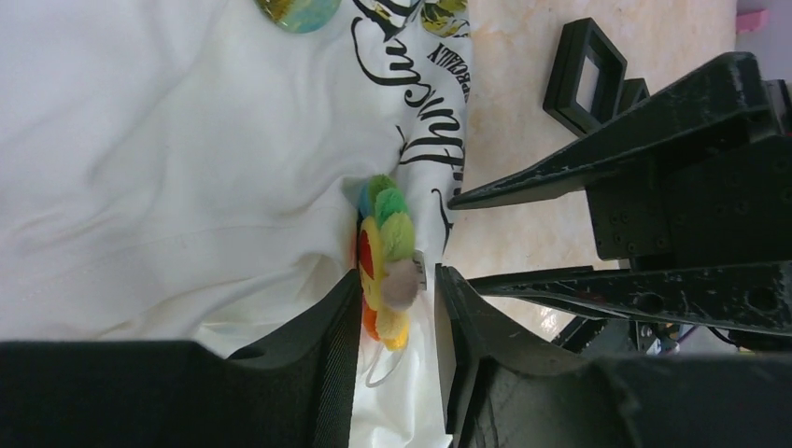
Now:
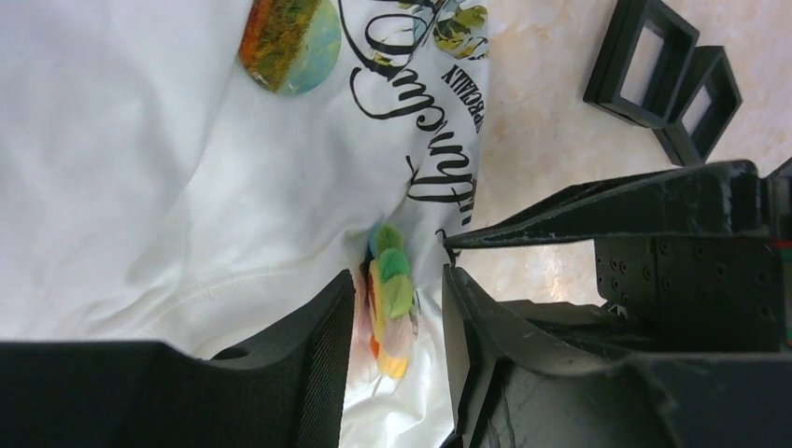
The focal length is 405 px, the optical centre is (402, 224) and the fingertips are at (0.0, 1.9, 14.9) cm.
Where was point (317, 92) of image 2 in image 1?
[318, 34]
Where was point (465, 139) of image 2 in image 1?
[455, 104]
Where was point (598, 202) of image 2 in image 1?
[608, 126]
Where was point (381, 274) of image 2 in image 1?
[379, 214]
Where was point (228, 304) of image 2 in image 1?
[204, 256]
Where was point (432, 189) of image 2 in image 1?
[426, 149]
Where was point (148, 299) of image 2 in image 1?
[101, 226]
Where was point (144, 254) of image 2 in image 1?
[109, 153]
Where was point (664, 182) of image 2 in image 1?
[671, 89]
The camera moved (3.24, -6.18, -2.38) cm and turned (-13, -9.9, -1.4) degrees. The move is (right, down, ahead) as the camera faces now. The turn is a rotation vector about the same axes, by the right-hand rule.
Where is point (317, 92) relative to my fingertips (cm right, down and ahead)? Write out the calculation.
Same point in image 1: (318, 34)
Lens distortion: small
Corrected for the turn = (318, 34) rotated by (13, 9.9, 1.4) degrees = (389, -90)
Disparity in y = -90 - 92 = -182 px
Pixels from centre = -90 - 224 = -314 px
Depth = (focal length · move down - pixels from centre · move ahead) / disparity = (405 · (-6.18) - (-314) · (-2.38)) / (-182) = (-2502.9 - 747.32) / (-182) = -3250.22 / (-182) = 17.9 cm
Right of the camera = (x - centre x) · depth / focal length = (317 - 402) · 17.9 / 405 = -3.8 cm
Down from the camera = (y - centre y) · depth / focal length = (92 - 224) · 17.9 / 405 = -5.8 cm
From the fingertips = (right, down, depth) - fingertips = (-3.8, -5.8, 17.9) - (0.0, 1.9, 14.9) = (-3.8, -7.7, 3.0) cm
Would the fingertips close on that exact spot? no
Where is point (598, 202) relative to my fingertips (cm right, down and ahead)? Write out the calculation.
Same point in image 1: (608, 126)
Lens distortion: small
Corrected for the turn = (608, 126) rotated by (13, 9.9, 1.4) degrees = (736, 9)
Disparity in y = 9 - 202 = -193 px
Pixels from centre = 9 - 224 = -215 px
Depth = (focal length · move down - pixels from centre · move ahead) / disparity = (405 · (-6.18) - (-215) · (-2.38)) / (-193) = (-2502.9 - 511.7) / (-193) = -3014.6 / (-193) = 15.6 cm
Right of the camera = (x - centre x) · depth / focal length = (598 - 402) · 15.6 / 405 = 7.5 cm
Down from the camera = (y - centre y) · depth / focal length = (202 - 224) · 15.6 / 405 = -0.8 cm
From the fingertips = (right, down, depth) - fingertips = (7.5, -0.8, 15.6) - (0.0, 1.9, 14.9) = (7.5, -2.7, 0.7) cm
Would the fingertips close on that exact spot? no
